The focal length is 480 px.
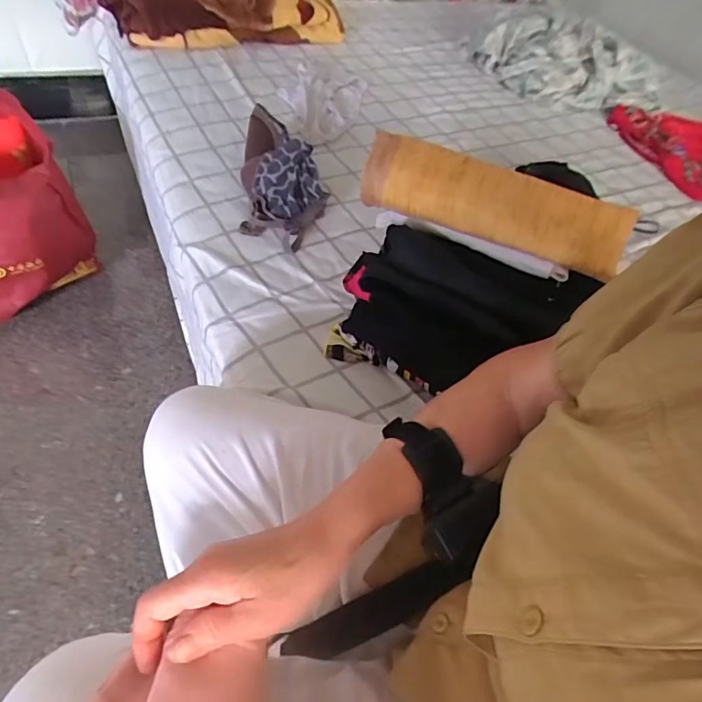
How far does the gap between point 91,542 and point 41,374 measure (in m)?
0.371

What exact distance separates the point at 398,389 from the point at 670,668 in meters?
0.415

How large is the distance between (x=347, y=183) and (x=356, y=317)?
0.338 meters

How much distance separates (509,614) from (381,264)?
1.286ft

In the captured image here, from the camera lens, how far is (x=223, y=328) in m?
0.598

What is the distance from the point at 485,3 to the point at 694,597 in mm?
1993

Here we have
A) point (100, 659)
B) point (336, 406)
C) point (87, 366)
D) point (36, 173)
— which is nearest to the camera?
point (100, 659)

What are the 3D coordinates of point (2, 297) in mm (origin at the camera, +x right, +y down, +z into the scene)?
(-704, -109, 964)

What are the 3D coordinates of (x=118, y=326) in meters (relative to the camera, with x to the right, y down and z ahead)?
(-0.516, -0.054, 1.063)

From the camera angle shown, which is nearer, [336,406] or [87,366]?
[336,406]

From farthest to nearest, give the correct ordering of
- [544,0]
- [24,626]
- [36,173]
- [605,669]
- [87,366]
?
[544,0], [87,366], [36,173], [24,626], [605,669]

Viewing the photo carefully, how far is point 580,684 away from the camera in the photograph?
0.190m

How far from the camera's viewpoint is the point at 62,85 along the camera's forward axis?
154.7 centimetres

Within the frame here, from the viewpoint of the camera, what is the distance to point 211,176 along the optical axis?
0.775 metres

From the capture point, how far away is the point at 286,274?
2.141 ft

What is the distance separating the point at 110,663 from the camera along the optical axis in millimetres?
297

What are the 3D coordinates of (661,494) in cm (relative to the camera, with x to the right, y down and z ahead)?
(12.3, 5.7, 18.9)

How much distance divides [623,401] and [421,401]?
34.3 cm

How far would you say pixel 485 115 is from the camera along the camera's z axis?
3.590 ft

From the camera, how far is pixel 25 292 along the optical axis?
97.4cm

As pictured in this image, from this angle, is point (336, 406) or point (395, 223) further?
point (395, 223)

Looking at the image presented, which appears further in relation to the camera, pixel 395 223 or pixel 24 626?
pixel 24 626

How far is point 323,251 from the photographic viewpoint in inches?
27.47
